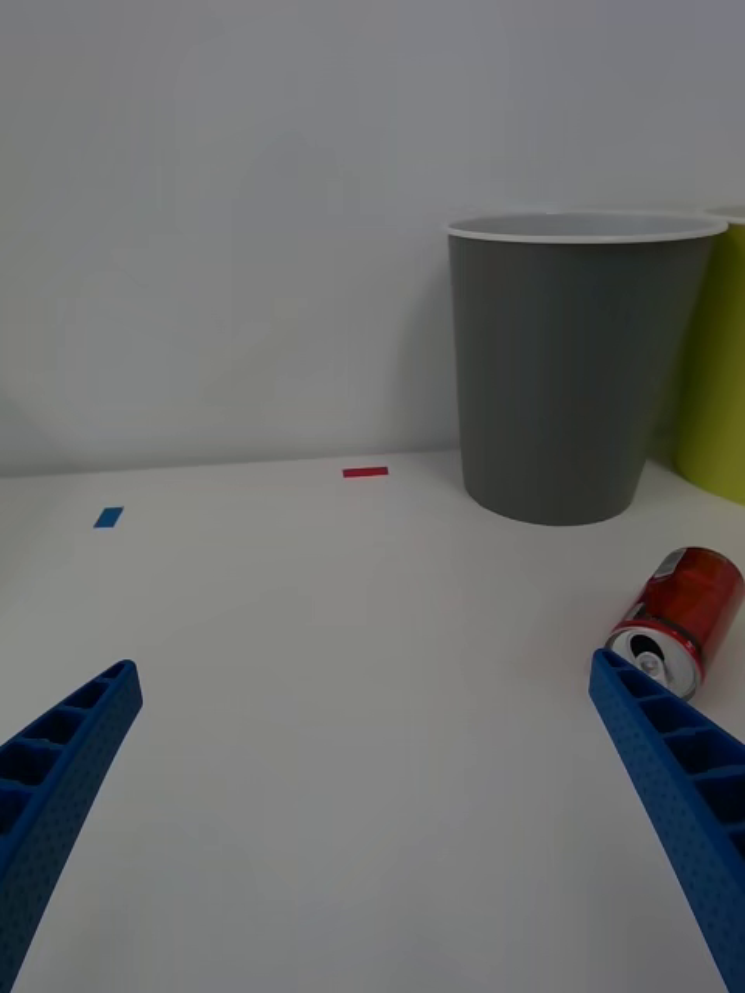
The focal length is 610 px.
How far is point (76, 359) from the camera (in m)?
0.609
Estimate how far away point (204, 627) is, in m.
0.422
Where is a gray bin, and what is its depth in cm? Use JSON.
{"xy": [561, 388], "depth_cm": 44.9}
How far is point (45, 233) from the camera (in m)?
0.552
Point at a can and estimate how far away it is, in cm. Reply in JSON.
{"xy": [680, 616], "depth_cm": 33.8}
